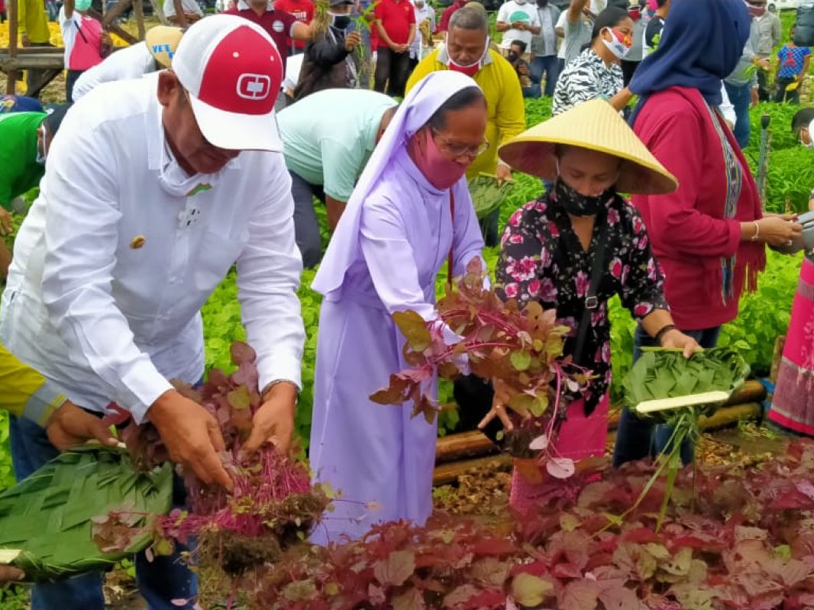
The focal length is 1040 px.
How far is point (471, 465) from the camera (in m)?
4.430
